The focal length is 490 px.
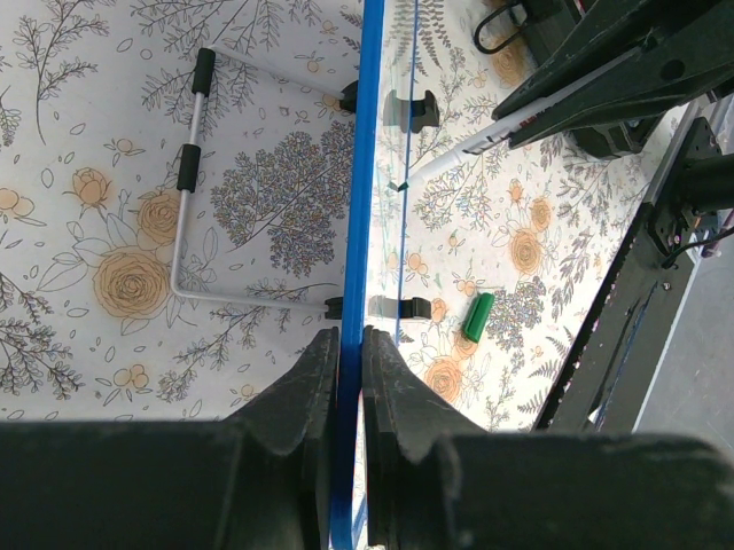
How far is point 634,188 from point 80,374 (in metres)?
0.558

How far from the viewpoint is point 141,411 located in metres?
0.270

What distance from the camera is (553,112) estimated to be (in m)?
0.227

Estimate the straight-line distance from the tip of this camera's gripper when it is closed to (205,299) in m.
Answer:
0.170

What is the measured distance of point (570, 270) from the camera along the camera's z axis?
1.584 ft

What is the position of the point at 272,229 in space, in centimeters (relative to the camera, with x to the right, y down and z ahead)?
(-6.1, -2.9, 31.6)

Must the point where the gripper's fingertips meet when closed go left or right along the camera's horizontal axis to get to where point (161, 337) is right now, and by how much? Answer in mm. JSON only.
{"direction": "left", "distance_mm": 113}

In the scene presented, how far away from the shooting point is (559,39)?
0.425 m

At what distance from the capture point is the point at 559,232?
0.474 metres

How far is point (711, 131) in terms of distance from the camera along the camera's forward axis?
63.8cm

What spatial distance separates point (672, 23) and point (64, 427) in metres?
0.246

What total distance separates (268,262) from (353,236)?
19.0 cm

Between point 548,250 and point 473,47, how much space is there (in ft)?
0.636

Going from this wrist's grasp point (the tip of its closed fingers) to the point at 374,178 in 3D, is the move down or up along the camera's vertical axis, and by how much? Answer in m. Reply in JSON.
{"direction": "up", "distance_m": 0.047}

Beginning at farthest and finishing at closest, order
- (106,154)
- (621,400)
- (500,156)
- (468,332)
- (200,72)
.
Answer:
(621,400) → (500,156) → (468,332) → (200,72) → (106,154)

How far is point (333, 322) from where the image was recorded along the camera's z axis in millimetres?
338

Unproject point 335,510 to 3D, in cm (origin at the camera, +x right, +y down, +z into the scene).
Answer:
(-0.8, 5.6, 11.6)

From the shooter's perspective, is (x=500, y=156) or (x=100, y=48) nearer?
(x=100, y=48)

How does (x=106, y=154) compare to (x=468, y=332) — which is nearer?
(x=106, y=154)

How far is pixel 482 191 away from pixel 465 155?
17.9 cm

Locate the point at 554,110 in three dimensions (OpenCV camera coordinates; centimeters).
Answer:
(8.6, -7.5, 22.6)

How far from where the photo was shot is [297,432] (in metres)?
0.074

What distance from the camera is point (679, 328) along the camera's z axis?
590mm

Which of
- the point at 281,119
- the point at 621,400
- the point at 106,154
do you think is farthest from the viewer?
the point at 621,400

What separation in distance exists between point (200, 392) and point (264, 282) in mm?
76

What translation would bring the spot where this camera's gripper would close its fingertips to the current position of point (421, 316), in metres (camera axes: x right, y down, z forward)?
(0.040, 0.008, 0.183)

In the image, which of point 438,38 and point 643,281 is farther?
point 643,281
